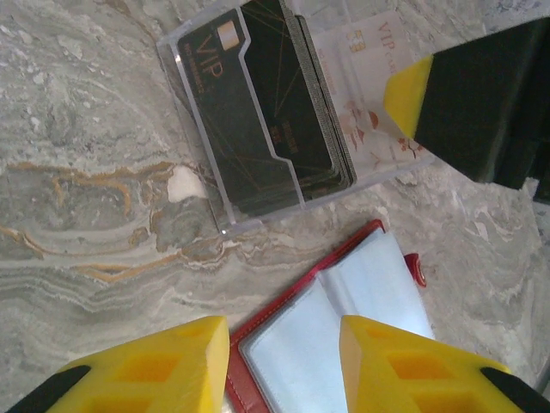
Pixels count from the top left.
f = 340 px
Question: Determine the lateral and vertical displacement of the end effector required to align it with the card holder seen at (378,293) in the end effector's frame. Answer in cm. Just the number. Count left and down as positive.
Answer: [-6.1, 7.2]

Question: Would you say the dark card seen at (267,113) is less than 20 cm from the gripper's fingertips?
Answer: yes

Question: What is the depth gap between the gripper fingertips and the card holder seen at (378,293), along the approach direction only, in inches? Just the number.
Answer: 4.1

